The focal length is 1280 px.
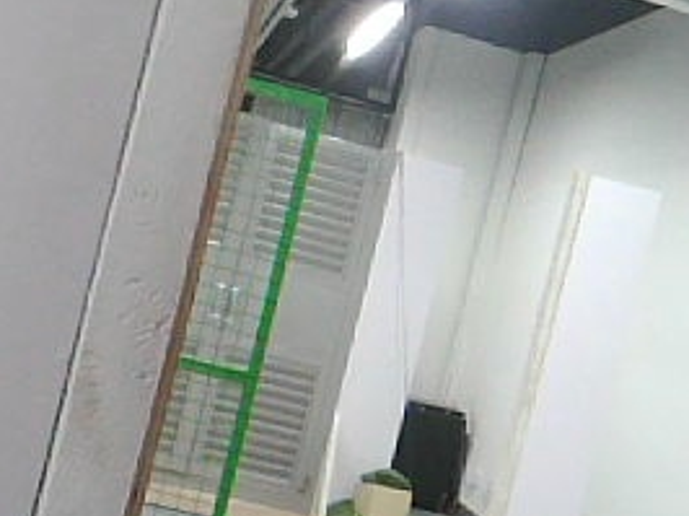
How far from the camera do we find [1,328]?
1.641 feet

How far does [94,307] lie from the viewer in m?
0.505

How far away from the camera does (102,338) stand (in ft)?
1.660

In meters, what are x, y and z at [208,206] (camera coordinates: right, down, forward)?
(-0.057, -0.021, 0.536)

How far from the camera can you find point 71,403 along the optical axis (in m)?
0.506

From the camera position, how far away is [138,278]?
0.508 metres

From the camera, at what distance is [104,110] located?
0.506 m

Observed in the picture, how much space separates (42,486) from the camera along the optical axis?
0.508 metres

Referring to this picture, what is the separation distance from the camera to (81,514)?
0.510m

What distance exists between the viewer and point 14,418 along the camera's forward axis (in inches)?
19.86
